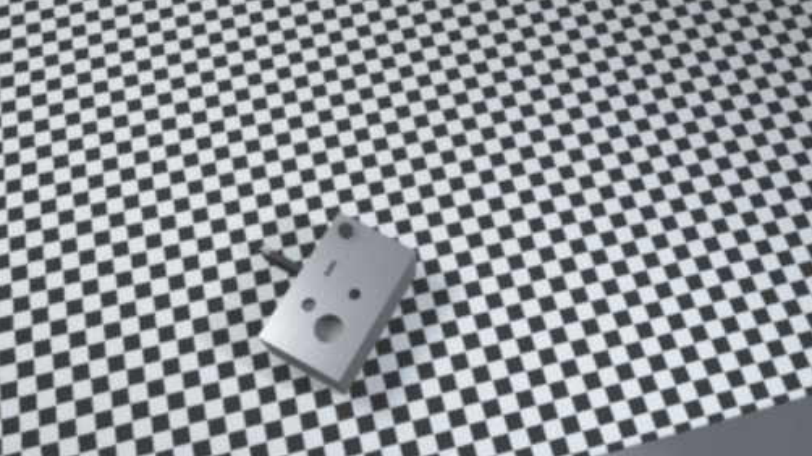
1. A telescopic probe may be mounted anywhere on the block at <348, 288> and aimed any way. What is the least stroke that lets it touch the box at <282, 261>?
0.3 inches
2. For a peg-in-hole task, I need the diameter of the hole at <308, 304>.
0.6 inches
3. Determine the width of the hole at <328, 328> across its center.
1.1 inches
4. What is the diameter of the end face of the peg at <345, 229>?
0.6 inches
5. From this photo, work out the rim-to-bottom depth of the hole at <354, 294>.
0.6 inches
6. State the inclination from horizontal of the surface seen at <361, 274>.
0 deg
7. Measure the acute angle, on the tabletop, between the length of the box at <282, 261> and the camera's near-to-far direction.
57 deg
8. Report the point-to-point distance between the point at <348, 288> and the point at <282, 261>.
3.6 inches
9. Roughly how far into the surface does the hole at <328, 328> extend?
0.8 inches
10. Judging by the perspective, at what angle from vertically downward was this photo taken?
23 deg
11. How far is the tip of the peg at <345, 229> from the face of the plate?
0.3 inches
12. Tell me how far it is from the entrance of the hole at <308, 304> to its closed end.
0.5 inches
